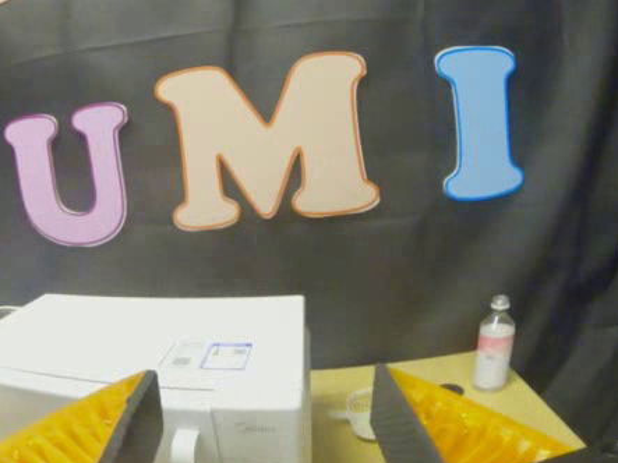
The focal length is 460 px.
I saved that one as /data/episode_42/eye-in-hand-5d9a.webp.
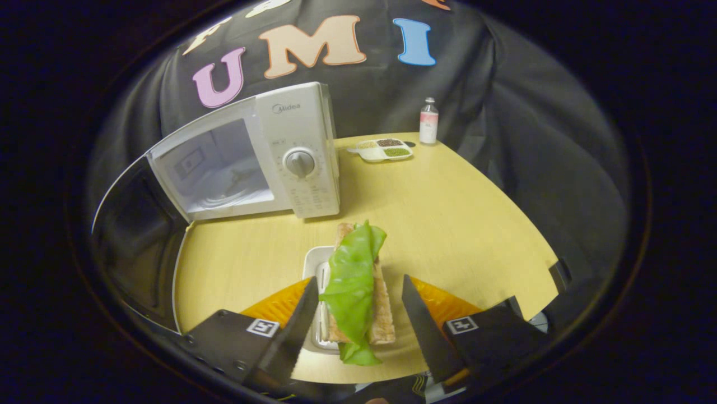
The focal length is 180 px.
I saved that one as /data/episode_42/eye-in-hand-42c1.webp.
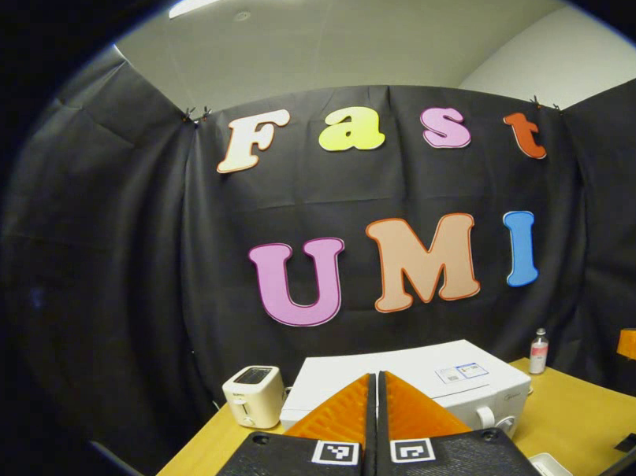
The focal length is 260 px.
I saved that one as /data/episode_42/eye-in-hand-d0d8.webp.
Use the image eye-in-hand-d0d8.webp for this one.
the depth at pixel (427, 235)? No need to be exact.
71 cm
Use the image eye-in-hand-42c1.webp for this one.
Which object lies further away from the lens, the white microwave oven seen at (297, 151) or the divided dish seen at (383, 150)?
the divided dish
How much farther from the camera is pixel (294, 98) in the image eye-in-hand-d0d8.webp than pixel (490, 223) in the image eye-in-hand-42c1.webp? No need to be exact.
60 cm
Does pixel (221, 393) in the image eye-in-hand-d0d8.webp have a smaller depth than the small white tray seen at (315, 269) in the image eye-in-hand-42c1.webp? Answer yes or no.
no
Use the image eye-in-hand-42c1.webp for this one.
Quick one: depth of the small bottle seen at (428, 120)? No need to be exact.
49 cm
